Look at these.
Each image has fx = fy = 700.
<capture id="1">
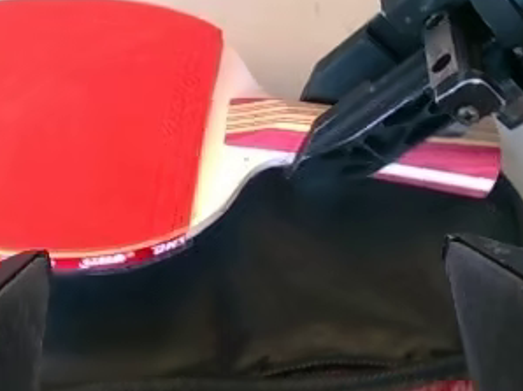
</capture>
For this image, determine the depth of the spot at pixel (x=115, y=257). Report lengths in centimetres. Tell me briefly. The spot at pixel (x=115, y=257) sits about 20.9 cm away.
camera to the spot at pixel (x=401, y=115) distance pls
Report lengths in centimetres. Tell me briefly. Roughly 23.0 cm.
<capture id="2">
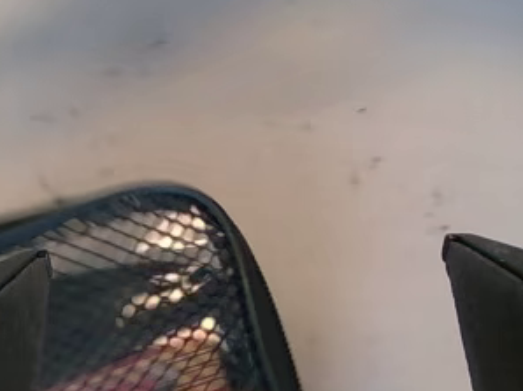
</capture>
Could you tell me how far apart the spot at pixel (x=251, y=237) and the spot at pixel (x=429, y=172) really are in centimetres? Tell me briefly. About 7.0 cm apart.
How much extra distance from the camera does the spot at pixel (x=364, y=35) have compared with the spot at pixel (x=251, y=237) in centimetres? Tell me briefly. That's about 6.0 cm.
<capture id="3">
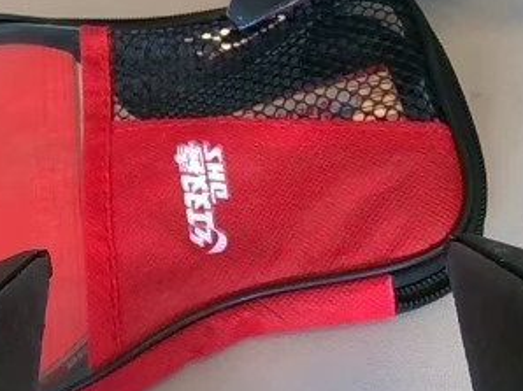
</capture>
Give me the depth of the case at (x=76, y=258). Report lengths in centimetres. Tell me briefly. Depth: 20.7 cm.
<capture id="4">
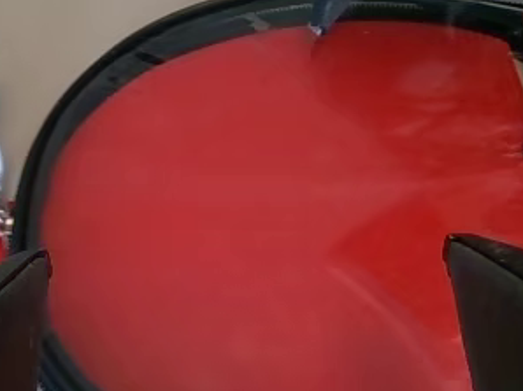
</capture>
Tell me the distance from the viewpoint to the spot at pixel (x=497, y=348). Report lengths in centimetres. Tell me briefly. Approximately 10.3 cm.
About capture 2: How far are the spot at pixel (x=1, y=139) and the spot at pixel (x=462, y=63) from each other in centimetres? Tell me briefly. Estimated: 19.2 cm.
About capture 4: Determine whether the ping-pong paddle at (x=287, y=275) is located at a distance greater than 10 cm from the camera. Yes
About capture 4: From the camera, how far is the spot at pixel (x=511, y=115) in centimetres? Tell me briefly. Close to 21.0 cm.
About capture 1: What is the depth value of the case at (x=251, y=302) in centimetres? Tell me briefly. Roughly 25.1 cm.
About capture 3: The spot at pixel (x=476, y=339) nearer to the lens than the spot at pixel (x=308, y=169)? Yes
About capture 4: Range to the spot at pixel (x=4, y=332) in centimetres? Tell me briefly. About 9.5 cm from the camera.
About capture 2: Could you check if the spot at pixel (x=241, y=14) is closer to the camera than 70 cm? Yes
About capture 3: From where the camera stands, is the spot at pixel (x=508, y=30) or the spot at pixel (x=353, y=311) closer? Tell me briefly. Going with the spot at pixel (x=353, y=311).
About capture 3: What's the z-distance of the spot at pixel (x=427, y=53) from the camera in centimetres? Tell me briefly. Close to 23.3 cm.
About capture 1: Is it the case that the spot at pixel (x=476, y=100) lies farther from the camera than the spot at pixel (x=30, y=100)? No
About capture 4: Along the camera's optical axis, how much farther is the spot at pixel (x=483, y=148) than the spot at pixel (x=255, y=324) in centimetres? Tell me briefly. The spot at pixel (x=483, y=148) is farther by 3.0 cm.
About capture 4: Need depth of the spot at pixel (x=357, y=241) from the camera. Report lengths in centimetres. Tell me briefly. Its depth is about 18.8 cm.
